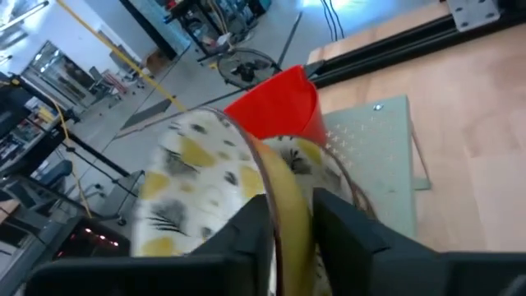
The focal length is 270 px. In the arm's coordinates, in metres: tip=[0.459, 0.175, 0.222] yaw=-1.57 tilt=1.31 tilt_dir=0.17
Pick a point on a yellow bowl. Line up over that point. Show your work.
Yellow bowl: at (289, 215)
Where the gripper would land: (289, 197)
Offset right in the image ≈ 0.006 m
Offset up in the image ≈ -0.021 m
Image right, in the arm's axes = (cos(yaw), sin(yaw)) = (cos(-1.57), sin(-1.57)) = (0.001, -1.000)
Image up, in the arm's axes = (-sin(yaw), cos(yaw)) = (1.000, 0.001)
Move = offset right × image right + offset up × image up = 0.006 × (0.001, -1.000) + (-0.021) × (1.000, 0.001) = (-0.021, -0.006) m
Target = tip + move = (0.459, 0.175) + (-0.021, -0.006) = (0.438, 0.169) m
Distance to move = √((-0.021)² + (-0.006)²) = 0.022 m
Already lined up (within 0.02 m)? 0.022 ≥ 0.02, so no
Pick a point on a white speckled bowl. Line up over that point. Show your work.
White speckled bowl: at (193, 185)
Where the gripper would land: (289, 197)
Offset right in the image ≈ -0.057 m
Offset up in the image ≈ 0.033 m
Image right, in the arm's axes = (cos(yaw), sin(yaw)) = (cos(-1.57), sin(-1.57)) = (0.001, -1.000)
Image up, in the arm's axes = (-sin(yaw), cos(yaw)) = (1.000, 0.001)
Move = offset right × image right + offset up × image up = -0.057 × (0.001, -1.000) + 0.033 × (1.000, 0.001) = (0.033, 0.057) m
Target = tip + move = (0.459, 0.175) + (0.033, 0.057) = (0.492, 0.232) m
Distance to move = √(0.033² + 0.057²) = 0.066 m
Already lined up (within 0.02 m)? 0.066 ≥ 0.02, so no
